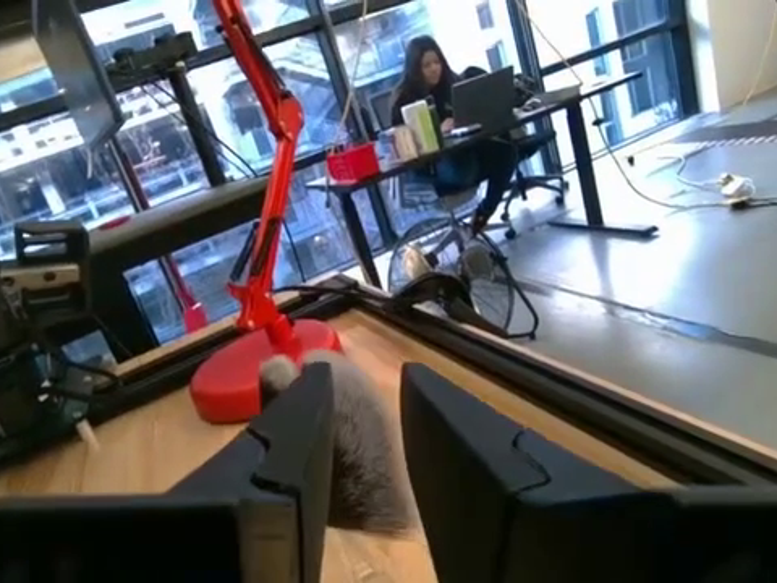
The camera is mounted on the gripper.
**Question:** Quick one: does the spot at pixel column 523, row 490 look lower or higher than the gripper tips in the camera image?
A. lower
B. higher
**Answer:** A.

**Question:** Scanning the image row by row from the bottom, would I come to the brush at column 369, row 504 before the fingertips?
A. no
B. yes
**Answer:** B.

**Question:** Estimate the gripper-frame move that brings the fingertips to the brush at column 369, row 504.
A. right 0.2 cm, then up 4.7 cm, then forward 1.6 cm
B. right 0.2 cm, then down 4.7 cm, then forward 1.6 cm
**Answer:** B.

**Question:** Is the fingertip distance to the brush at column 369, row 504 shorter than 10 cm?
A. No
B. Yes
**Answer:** B.

